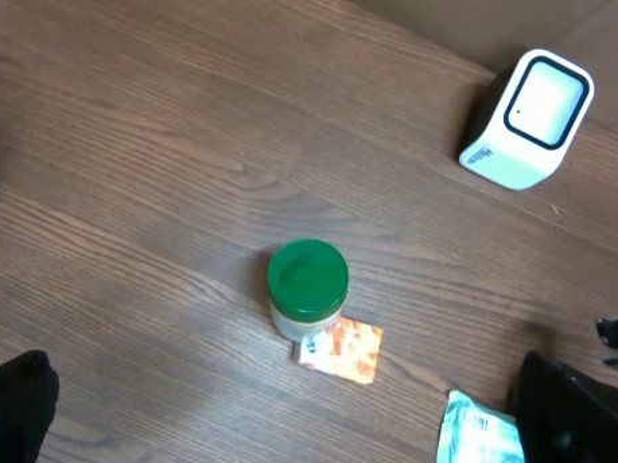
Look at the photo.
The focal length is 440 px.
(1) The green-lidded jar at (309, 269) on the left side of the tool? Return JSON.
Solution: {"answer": false}
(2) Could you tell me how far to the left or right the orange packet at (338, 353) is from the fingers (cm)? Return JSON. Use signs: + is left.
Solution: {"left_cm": -6.7}
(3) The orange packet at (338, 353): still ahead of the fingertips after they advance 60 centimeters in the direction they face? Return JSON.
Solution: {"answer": false}
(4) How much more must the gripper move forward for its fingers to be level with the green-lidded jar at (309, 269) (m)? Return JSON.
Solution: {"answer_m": 0.231}
